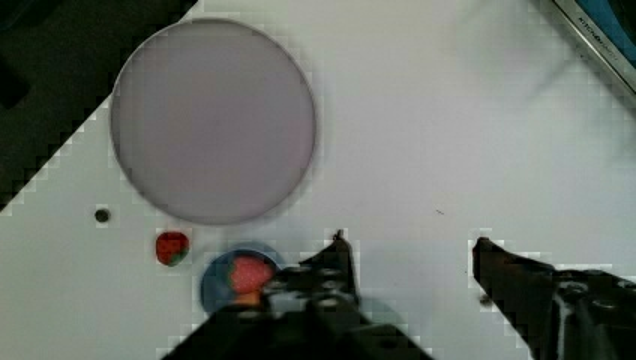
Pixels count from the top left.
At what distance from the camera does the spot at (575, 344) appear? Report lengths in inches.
Approximately 4.6 in.

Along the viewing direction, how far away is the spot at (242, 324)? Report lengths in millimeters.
100 mm or so.

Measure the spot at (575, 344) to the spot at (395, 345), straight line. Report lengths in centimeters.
Best guess: 6.2 cm.

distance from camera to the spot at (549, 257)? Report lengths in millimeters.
Estimated at 537 mm.

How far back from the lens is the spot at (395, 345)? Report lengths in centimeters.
The spot at (395, 345) sits about 8.4 cm away.

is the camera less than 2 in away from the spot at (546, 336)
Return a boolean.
false

